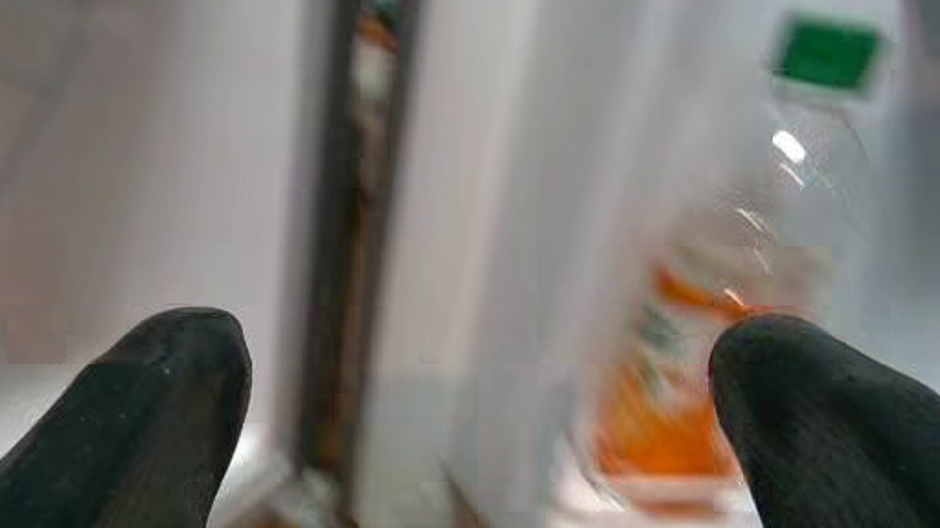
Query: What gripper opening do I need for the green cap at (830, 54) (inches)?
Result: 0.9 in
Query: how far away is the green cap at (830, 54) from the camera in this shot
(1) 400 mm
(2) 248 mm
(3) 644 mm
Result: 2
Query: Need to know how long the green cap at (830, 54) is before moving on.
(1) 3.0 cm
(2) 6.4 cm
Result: 1
